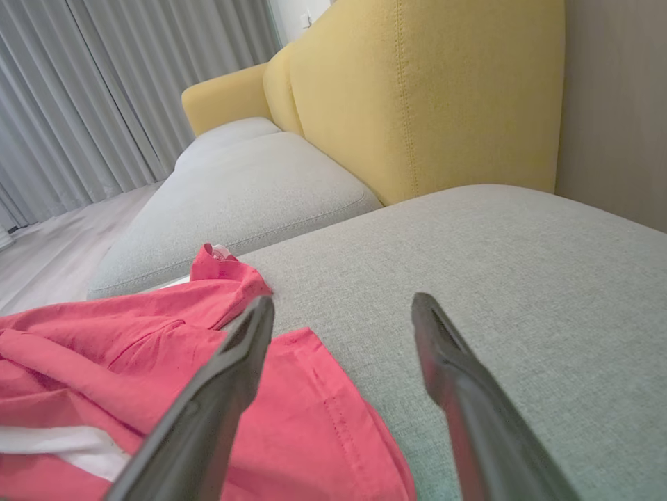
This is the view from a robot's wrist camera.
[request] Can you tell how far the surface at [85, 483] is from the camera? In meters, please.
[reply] Approximately 0.17 m.
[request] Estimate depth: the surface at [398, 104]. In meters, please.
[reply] Approximately 0.54 m.
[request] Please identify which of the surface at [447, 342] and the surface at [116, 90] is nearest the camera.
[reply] The surface at [447, 342].
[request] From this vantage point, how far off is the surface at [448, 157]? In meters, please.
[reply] Approximately 0.56 m.
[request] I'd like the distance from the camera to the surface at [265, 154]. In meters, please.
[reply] Approximately 1.04 m.
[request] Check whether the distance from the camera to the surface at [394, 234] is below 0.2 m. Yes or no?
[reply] No.
